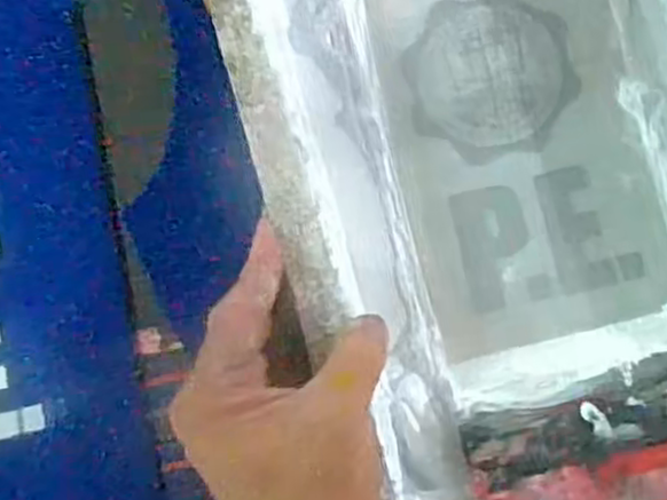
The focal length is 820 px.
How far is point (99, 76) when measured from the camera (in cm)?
46.7

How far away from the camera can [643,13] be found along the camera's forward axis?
399mm

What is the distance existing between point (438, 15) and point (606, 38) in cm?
8.7

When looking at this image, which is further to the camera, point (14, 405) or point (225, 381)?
point (14, 405)

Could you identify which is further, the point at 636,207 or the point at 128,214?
the point at 128,214

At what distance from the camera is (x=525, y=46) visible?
0.411 meters

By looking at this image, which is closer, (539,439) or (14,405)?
(539,439)

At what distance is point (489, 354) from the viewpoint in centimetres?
41.4

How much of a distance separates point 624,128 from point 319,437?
0.213 meters

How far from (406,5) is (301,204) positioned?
0.122 meters

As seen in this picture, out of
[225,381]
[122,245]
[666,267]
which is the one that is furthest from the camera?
[122,245]

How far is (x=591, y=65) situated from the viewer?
0.406m

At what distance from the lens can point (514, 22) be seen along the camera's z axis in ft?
1.349

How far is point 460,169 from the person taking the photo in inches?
16.47

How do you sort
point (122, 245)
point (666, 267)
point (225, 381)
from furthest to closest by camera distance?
point (122, 245) > point (666, 267) > point (225, 381)

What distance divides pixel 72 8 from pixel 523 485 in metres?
0.350

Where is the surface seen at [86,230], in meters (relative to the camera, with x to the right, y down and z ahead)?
(-0.140, -0.012, 0.481)

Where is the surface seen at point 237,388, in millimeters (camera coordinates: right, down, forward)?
(-40, 59, 361)

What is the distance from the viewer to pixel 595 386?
381 millimetres

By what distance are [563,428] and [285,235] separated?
0.510ft

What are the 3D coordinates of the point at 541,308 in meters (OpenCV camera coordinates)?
(0.105, 0.029, 0.411)

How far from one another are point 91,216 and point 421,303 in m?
0.197

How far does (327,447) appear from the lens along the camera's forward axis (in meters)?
0.349
